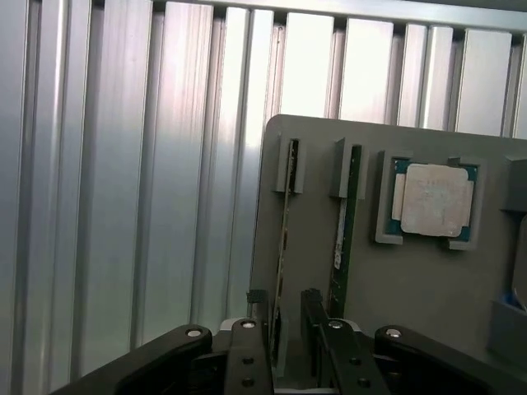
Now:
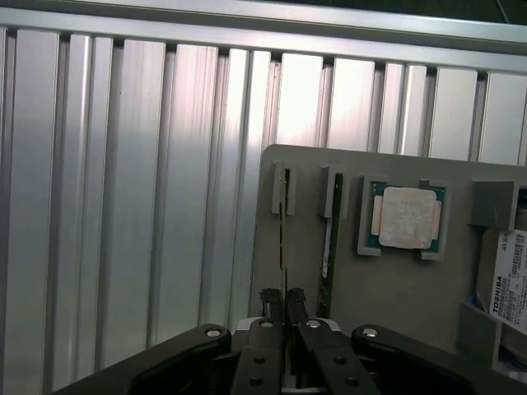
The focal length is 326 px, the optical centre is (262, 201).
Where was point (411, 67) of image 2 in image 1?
[435, 29]
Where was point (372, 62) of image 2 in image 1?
[390, 24]
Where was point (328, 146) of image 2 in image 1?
[341, 119]
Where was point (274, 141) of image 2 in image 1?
[278, 114]
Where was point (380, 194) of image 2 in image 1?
[403, 172]
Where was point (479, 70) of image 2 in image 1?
[514, 32]
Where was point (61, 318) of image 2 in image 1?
[31, 319]
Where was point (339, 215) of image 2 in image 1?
[356, 194]
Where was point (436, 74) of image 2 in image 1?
[463, 37]
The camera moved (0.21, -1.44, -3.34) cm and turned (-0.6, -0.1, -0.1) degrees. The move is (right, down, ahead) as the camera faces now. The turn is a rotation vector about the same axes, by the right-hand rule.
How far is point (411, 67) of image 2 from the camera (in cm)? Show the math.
Same point in image 1: (435, 29)
Lens distortion: small
Corrected for the turn = (435, 29) rotated by (0.6, 0.1, 0.1) degrees = (437, 25)
Parallax in y = 25 - 67 = -42 px
Pixels from centre = 25 - 201 = -176 px
Depth = (focal length * move down - pixels from centre * move ahead) / parallax = (326 * (-1.44) - (-176) * (-3.34)) / (-42) = (-469.44 - 587.84) / (-42) = -1057.28 / (-42) = 25.2 cm
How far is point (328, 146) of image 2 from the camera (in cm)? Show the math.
Same point in image 1: (341, 119)
Lens distortion: small
Corrected for the turn = (341, 119) rotated by (0.6, 0.1, 0.1) degrees = (342, 115)
Parallax in y = 115 - 146 = -31 px
Pixels from centre = 115 - 201 = -86 px
Depth = (focal length * move down - pixels from centre * move ahead) / parallax = (326 * (-1.44) - (-86) * (-3.34)) / (-31) = (-469.44 - 287.24) / (-31) = -756.68 / (-31) = 24.4 cm
